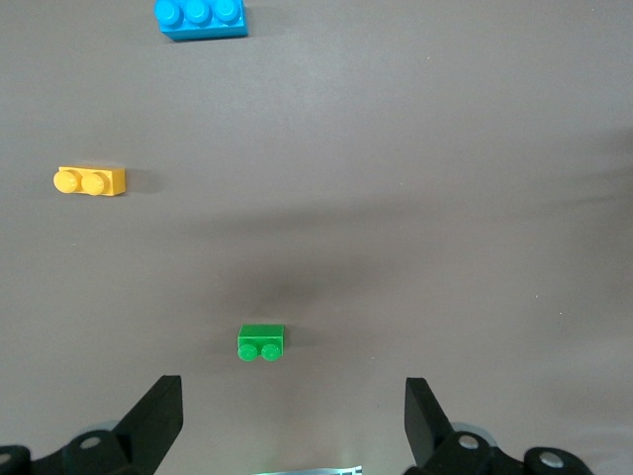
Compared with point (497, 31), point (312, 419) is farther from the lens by 0.141 m.
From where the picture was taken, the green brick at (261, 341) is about 0.546 m away.
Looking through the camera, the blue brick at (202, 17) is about 0.413 m away.
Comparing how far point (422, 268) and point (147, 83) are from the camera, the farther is point (422, 268).
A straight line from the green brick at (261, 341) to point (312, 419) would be 0.179 m long.
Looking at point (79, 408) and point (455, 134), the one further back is point (79, 408).
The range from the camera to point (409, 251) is 0.554 m.
